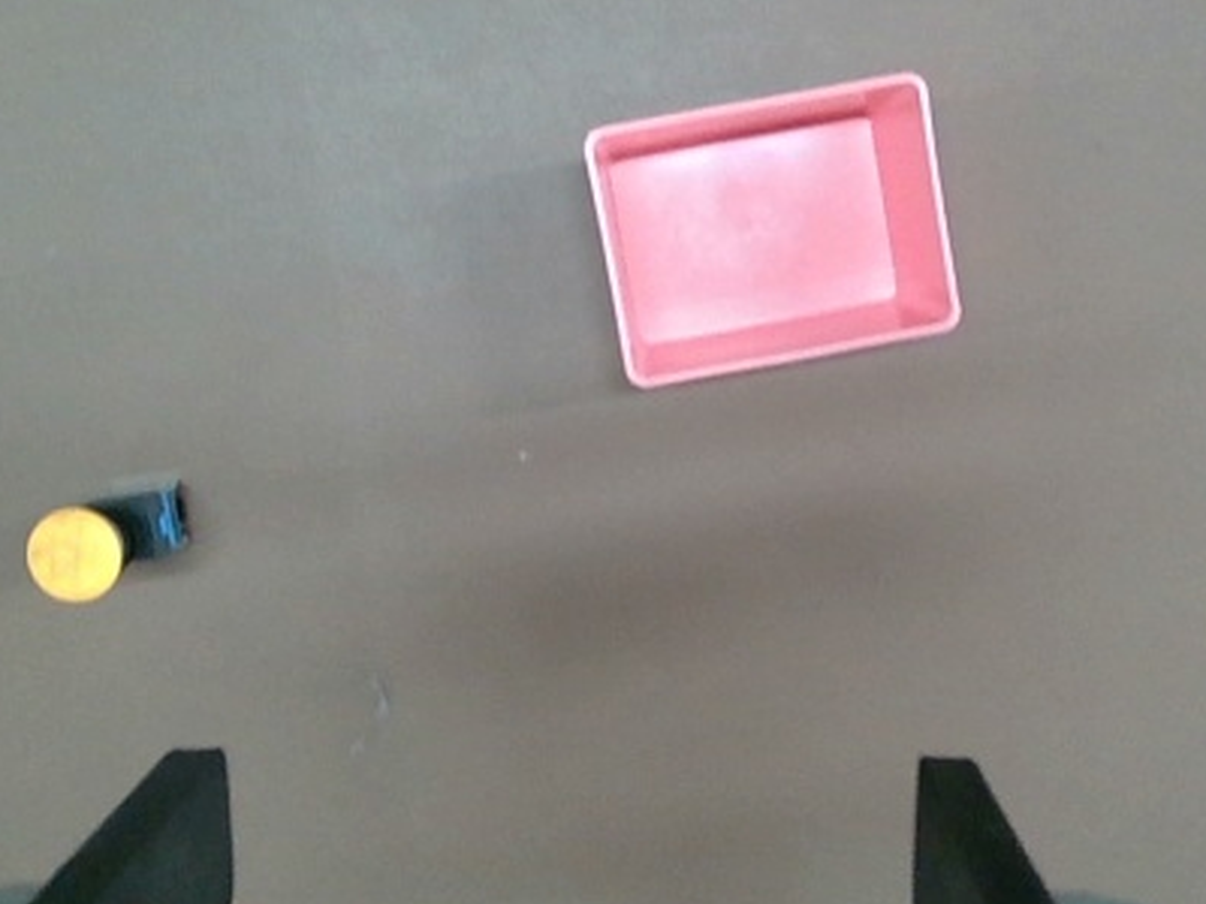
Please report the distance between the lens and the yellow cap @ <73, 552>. 47.7cm
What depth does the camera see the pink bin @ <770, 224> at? 55.4cm
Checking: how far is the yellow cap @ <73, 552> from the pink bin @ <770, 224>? 33.6cm
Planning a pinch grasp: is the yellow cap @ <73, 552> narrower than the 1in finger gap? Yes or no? no
